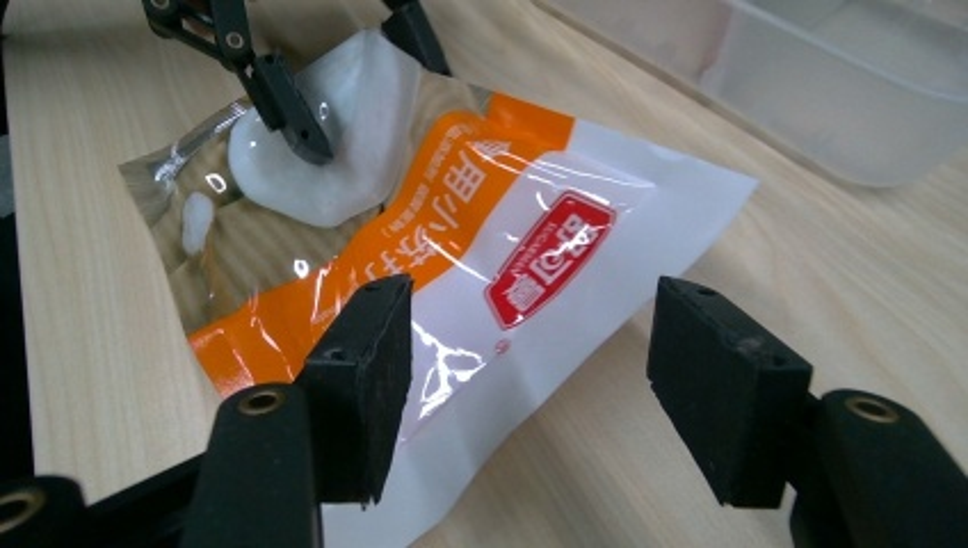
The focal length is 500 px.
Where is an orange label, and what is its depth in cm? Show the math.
Position in the image: (279, 329)
Endpoints: (219, 390), (541, 110)
Size in the image = sqrt((541 - 219)^2 + (390 - 110)^2) = 427 px
Actual size: about 13.6 cm
Depth = focal length * actual size / size in the image = 500 * 13.6 / 427 = 15.9 cm
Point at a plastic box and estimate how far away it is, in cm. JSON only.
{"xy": [839, 74], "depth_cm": 16.3}
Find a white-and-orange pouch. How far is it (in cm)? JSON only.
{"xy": [535, 213], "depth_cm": 15.6}
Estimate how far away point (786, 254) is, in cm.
17.8
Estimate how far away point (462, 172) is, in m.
0.167
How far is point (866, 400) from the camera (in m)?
0.065
